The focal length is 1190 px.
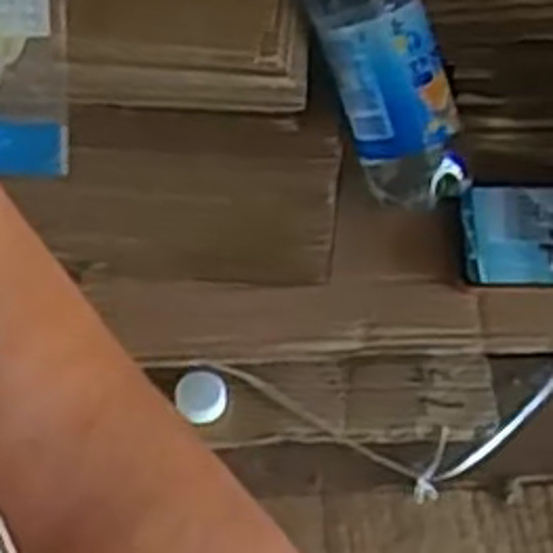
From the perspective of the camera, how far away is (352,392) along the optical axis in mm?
750

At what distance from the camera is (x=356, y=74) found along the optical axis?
0.693 m

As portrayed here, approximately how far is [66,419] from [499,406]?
480 millimetres

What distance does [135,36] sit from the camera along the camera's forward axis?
67.6cm

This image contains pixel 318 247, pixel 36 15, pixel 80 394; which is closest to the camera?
pixel 80 394

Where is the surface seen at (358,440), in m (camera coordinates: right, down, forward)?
(0.049, 0.098, 0.732)

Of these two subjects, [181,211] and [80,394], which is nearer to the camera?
[80,394]

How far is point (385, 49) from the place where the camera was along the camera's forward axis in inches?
26.99

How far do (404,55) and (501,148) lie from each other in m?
0.123

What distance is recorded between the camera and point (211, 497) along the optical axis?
324 mm

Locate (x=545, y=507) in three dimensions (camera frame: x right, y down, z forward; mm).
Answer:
(163, 138, 736)

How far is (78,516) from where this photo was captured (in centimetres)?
30.9

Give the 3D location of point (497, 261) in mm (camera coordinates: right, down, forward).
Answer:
(138, -10, 748)

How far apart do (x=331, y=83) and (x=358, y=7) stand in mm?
51

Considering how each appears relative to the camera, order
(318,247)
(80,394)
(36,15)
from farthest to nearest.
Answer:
(318,247) > (36,15) > (80,394)

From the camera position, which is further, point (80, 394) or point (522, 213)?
point (522, 213)

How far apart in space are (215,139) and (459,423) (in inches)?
9.09

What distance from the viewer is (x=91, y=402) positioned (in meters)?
0.321

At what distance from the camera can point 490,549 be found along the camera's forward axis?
2.360ft

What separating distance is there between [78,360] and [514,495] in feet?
1.528

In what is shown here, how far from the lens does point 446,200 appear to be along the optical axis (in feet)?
2.443

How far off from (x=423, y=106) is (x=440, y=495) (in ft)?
0.761
